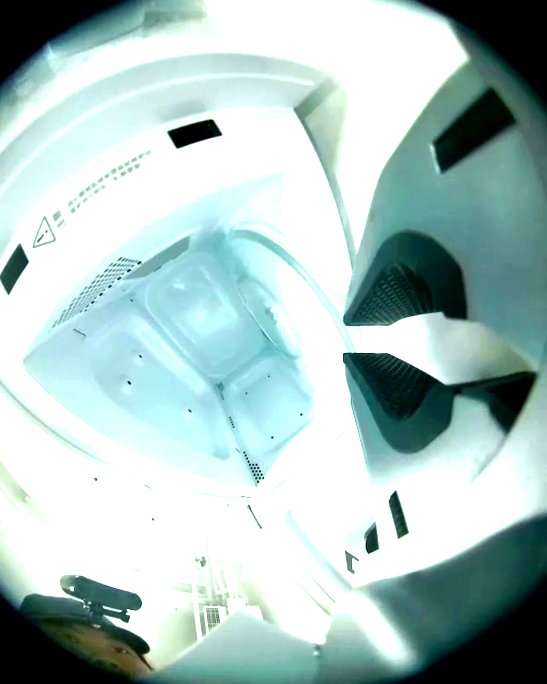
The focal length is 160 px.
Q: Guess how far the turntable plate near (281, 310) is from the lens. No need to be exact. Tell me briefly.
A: Looks like 0.20 m.
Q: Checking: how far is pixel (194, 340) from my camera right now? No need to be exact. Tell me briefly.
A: I'd say 0.33 m.
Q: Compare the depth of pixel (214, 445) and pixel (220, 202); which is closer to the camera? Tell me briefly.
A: Pixel (220, 202) is closest.
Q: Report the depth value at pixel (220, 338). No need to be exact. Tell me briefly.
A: Close to 0.35 m.
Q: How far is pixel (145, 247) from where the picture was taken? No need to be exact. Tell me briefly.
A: Somewhere near 0.08 m.
